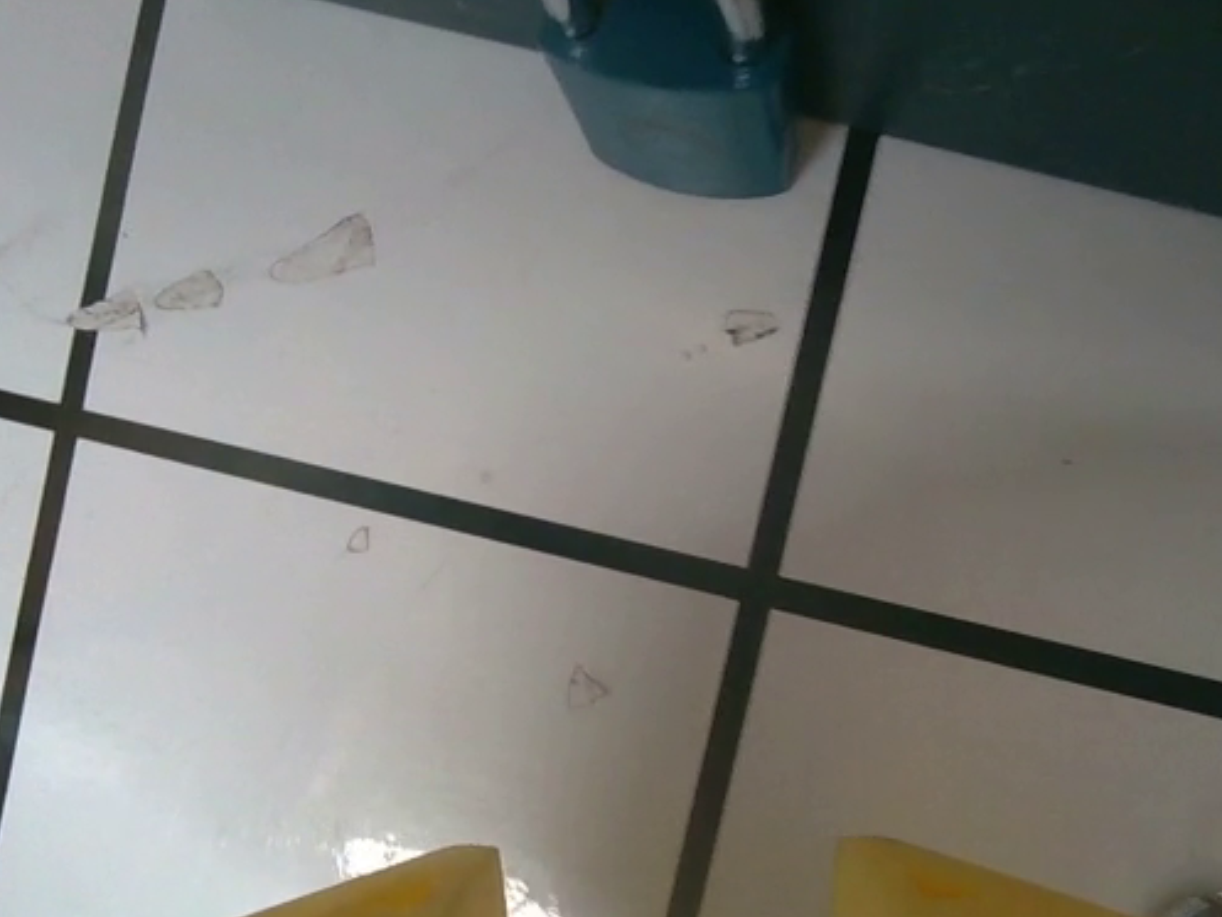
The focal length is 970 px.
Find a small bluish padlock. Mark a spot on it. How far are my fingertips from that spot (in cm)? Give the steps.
Where the fingertips would meet: at (667, 892), depth ≈ 9.3 cm
Small bluish padlock: at (672, 74), depth ≈ 9.1 cm
Forward = object depth − fingertip depth = 9.1 − 9.3 = -0.2 cm
Right of the fingertips ≈ 0.0 cm
Down from the fingertips ≈ -7.8 cm
Distance = √(forward² + right² + down²) = √((-0.2)² + 0.0² + (-7.8)²) = 7.8 cm
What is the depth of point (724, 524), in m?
0.12
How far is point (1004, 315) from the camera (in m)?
0.11
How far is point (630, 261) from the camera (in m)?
0.12
